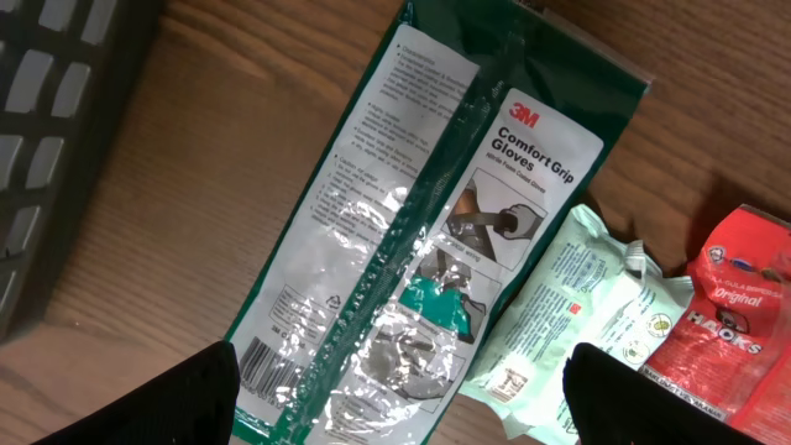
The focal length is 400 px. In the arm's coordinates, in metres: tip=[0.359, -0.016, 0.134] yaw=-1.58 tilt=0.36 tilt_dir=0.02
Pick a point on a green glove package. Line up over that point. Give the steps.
Green glove package: at (490, 110)
Where the gripper would land: (399, 261)
Gap right in the picture ≈ 0.046 m
Gap up in the picture ≈ 0.081 m
Picture right, in the arm's axes = (cos(yaw), sin(yaw)) = (cos(-1.58), sin(-1.58)) = (-0.009, -1.000)
Picture up, in the arm's axes = (-sin(yaw), cos(yaw)) = (1.000, -0.009)
Move = gap right × picture right + gap up × picture up = 0.046 × (-0.009, -1.000) + 0.081 × (1.000, -0.009) = (0.081, -0.047) m
New position = tip + move = (0.359, -0.016) + (0.081, -0.047) = (0.440, -0.063) m
Length of the move = √(0.081² + (-0.047)²) = 0.094 m
Lined up before moving (within 0.02 m)? 0.094 ≥ 0.02, so no
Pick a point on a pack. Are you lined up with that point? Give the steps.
Pack: at (597, 298)
Where the gripper would land: (399, 261)
Gap right in the picture ≈ 0.105 m
Gap up in the picture ≈ -0.017 m
Picture right, in the arm's axes = (cos(yaw), sin(yaw)) = (cos(-1.58), sin(-1.58)) = (-0.009, -1.000)
Picture up, in the arm's axes = (-sin(yaw), cos(yaw)) = (1.000, -0.009)
Move = gap right × picture right + gap up × picture up = 0.105 × (-0.009, -1.000) + (-0.017) × (1.000, -0.009) = (-0.018, -0.105) m
New position = tip + move = (0.359, -0.016) + (-0.018, -0.105) = (0.341, -0.121) m
Length of the move = √((-0.018)² + (-0.105)²) = 0.107 m
Lined up (within 0.02 m)? 0.107 ≥ 0.02, so no
